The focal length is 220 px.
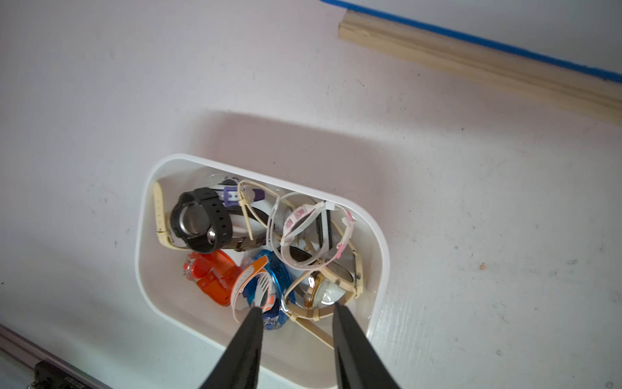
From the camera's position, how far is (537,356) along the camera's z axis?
0.195m

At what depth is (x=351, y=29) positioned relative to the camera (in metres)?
0.209

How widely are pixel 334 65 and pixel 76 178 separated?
1.376 feet

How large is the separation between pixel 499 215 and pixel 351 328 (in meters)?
0.198

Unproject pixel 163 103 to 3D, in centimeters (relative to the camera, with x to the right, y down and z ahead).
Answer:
(-18.4, -11.0, 28.6)

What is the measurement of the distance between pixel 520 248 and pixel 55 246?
2.099ft

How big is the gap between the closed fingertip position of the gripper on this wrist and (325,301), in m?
0.141

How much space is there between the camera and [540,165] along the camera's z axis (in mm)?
184

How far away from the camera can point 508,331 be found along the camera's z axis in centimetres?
20.0

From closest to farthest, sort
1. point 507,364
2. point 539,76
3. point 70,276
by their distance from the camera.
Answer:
point 539,76 → point 507,364 → point 70,276

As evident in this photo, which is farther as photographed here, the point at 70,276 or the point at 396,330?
the point at 70,276

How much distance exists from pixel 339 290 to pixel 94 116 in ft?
1.351

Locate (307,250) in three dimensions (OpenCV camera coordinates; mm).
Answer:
(4, 54, 222)

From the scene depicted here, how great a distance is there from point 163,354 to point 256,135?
329mm

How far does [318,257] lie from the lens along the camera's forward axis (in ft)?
0.662

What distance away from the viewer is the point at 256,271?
22.0 cm

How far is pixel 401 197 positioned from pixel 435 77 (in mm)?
108

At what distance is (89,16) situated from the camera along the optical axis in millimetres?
311

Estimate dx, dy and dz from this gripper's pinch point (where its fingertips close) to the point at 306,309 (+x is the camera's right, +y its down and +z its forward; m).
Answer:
(0.003, 0.056, 0.122)

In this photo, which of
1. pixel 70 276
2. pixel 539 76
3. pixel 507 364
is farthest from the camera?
pixel 70 276

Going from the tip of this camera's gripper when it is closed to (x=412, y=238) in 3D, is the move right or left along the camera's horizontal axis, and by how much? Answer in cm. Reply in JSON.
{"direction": "right", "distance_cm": 10.8}

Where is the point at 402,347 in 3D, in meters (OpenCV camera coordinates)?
(0.104, 0.149, 0.226)

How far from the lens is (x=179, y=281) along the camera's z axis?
0.907ft

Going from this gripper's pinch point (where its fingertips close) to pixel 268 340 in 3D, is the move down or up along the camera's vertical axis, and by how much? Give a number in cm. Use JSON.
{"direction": "down", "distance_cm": 10.0}

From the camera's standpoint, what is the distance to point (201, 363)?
302mm

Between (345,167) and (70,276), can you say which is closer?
(345,167)
